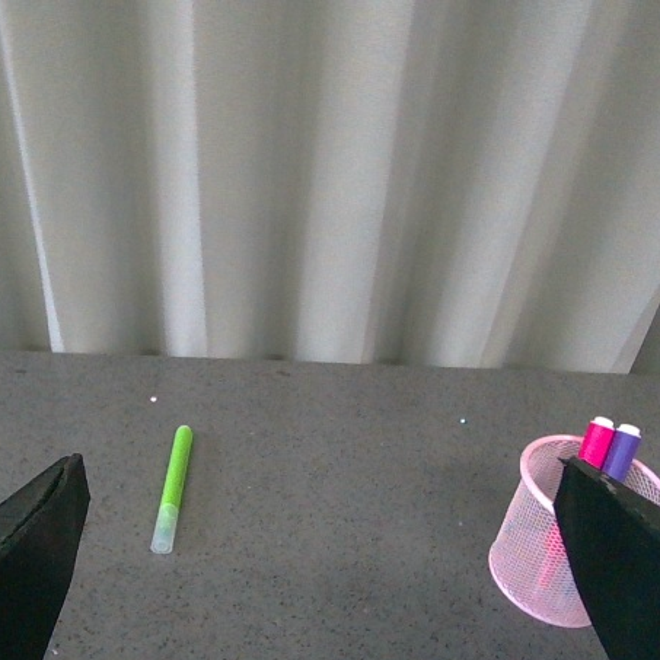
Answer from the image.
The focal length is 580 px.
fingertips to the purple pen at pixel (628, 437) under 30 inches? Return a boolean.

True

